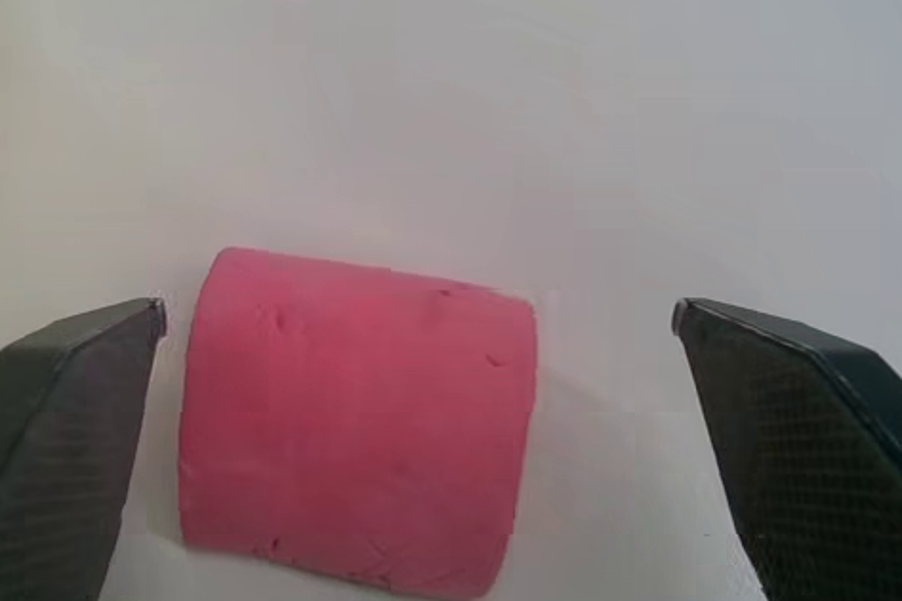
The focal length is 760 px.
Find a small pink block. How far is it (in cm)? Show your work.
Pixel: (359, 420)
Edge pixels: (185, 395), (525, 455)
Apparent size = sqrt((525 - 185)**2 + (455 - 395)**2) = 345 px
True size ~ 4.4 cm
Depth = focal length * true size / apparent size = 760 * 4.4 / 345 = 9.7 cm
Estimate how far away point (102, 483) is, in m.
0.077
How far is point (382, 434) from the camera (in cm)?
9.4
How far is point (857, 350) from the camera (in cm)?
7.3
